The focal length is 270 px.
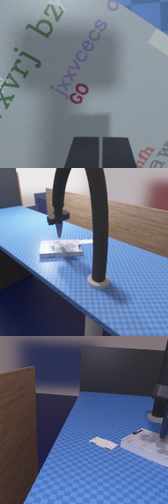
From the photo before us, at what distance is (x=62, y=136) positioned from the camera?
4.51 inches

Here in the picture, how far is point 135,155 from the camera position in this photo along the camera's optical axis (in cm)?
11.9

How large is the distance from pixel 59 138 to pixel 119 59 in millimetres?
41

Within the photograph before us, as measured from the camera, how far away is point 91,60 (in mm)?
107

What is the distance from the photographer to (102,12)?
10.2 cm

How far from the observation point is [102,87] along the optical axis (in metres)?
0.110

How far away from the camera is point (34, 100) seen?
0.359ft

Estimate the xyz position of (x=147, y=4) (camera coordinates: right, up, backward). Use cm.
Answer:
(3.0, 3.8, -12.8)

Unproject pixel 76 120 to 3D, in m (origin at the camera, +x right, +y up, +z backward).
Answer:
(-0.003, -0.015, -0.113)

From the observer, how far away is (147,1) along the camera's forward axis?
128 mm

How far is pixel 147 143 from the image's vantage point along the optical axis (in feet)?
0.388

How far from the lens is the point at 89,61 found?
0.107m

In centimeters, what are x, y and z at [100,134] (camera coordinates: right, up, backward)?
(0.7, -2.1, -11.5)
